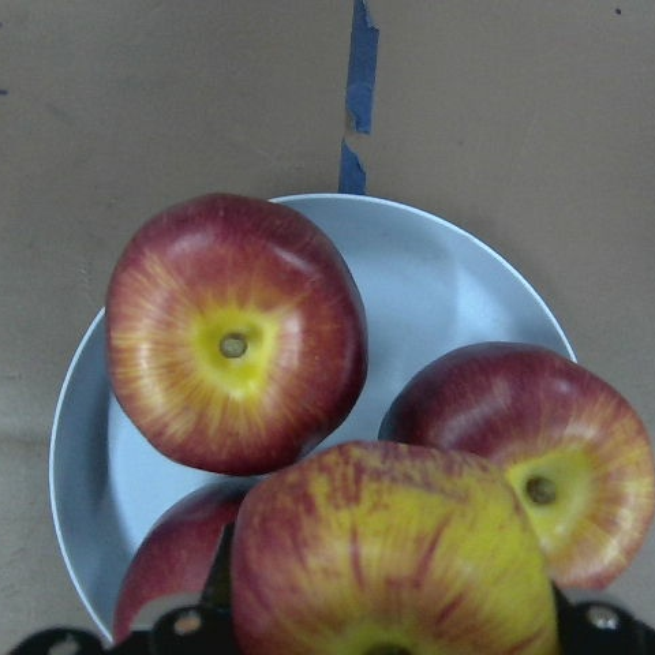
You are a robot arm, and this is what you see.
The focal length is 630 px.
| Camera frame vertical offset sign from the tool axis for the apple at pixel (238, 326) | up |
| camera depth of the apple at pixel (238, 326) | 15.6 centimetres |
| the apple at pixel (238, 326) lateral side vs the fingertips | left |
